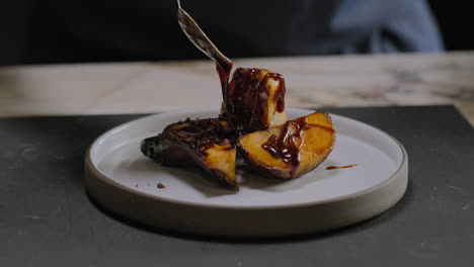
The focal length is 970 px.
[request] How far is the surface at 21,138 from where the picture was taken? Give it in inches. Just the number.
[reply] 32.2
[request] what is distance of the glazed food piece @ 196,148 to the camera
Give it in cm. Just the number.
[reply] 66.6
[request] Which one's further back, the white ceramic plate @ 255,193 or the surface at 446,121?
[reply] surface at 446,121
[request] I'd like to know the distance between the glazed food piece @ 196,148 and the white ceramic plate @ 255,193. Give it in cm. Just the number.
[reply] 5.2
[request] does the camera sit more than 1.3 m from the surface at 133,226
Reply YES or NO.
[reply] NO
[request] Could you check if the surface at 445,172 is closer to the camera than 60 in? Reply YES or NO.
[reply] YES
